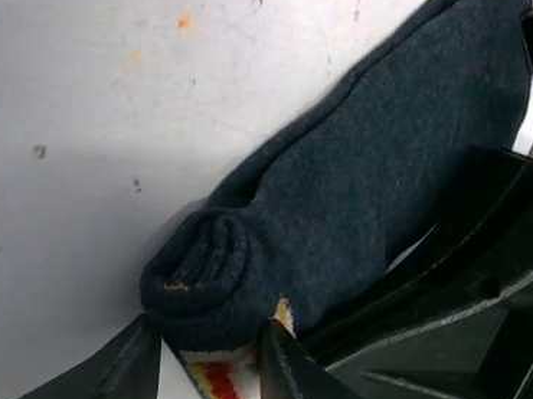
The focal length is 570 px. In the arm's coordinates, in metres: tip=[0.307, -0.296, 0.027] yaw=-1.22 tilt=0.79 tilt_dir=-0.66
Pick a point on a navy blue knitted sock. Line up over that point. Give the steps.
Navy blue knitted sock: at (308, 222)
Going straight down, the gripper lands at: (208, 328)
Error right in the image ≈ 0.041 m
Error up in the image ≈ 0.018 m
Image right, in the arm's axes = (cos(yaw), sin(yaw)) = (cos(-1.22), sin(-1.22)) = (0.344, -0.939)
Image up, in the arm's axes = (-sin(yaw), cos(yaw)) = (0.939, 0.344)
Move = error right × image right + error up × image up = 0.041 × (0.344, -0.939) + 0.018 × (0.939, 0.344) = (0.031, -0.032) m
New position = tip + move = (0.307, -0.296) + (0.031, -0.032) = (0.338, -0.328) m
Length of the move = √(0.031² + (-0.032)²) = 0.045 m
Lined up already (within 0.02 m)? 0.045 ≥ 0.02, so no
